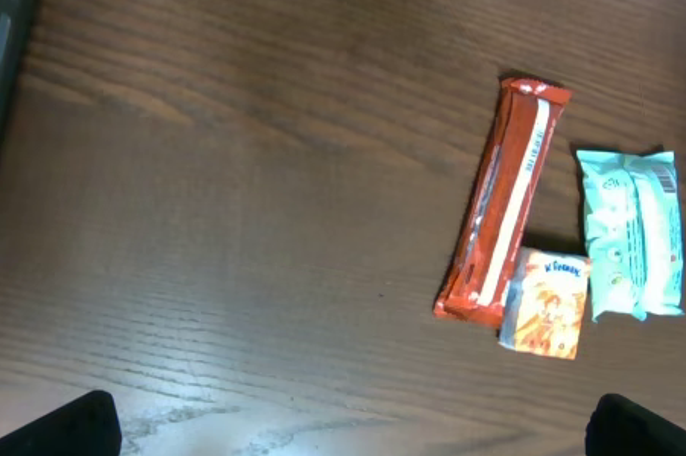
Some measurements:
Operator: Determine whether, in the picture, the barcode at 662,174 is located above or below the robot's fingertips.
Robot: above
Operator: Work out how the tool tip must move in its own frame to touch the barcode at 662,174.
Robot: right 21.5 cm / down 3.2 cm / forward 25.5 cm
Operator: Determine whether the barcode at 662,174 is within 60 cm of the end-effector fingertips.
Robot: yep
